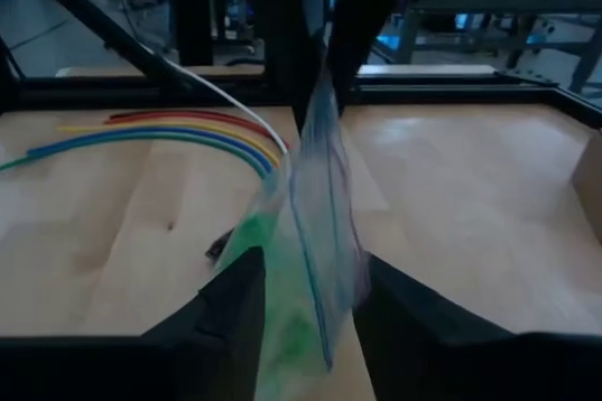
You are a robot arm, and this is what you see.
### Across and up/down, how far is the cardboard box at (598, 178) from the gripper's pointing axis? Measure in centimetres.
Go 25.3 cm right and 2.7 cm down.

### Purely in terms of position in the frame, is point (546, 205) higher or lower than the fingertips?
In the frame, point (546, 205) appears higher than the fingertips.

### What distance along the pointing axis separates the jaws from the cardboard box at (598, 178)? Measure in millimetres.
183 mm more.

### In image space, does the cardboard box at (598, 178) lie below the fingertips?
No.

